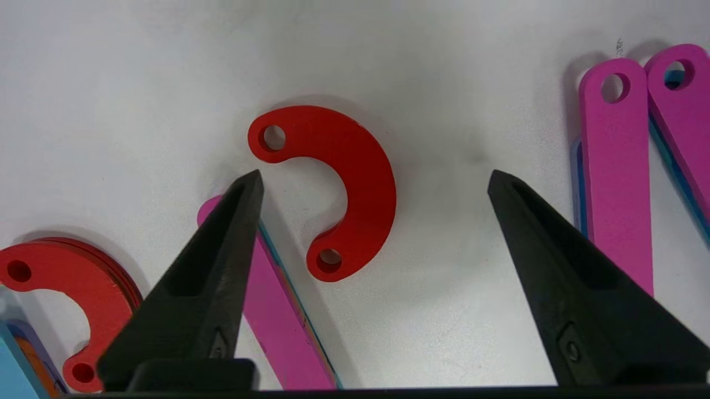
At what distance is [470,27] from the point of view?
126 mm

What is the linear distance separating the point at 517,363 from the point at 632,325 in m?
0.101

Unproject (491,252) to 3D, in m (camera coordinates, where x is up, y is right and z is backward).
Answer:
(-0.022, 0.056, -0.143)

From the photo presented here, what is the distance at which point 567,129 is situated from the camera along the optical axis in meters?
0.132

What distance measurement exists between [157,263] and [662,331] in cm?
16.2

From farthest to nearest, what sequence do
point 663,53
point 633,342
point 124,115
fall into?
1. point 124,115
2. point 663,53
3. point 633,342

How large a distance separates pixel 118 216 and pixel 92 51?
0.064 m

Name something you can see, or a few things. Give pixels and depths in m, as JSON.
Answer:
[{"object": "pink strip", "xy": [277, 321], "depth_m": 0.140}]

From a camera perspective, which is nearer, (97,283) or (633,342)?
(633,342)

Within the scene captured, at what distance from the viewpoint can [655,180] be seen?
13.4 centimetres

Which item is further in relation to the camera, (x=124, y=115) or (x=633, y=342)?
(x=124, y=115)

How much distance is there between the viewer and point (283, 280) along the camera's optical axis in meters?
0.142

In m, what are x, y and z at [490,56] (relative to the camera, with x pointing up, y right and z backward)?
(0.050, 0.050, -0.128)

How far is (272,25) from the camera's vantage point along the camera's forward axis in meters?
0.128

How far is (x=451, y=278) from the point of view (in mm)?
146

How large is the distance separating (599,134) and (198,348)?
0.134 m

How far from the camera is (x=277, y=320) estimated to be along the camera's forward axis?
0.460ft

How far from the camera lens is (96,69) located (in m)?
0.134
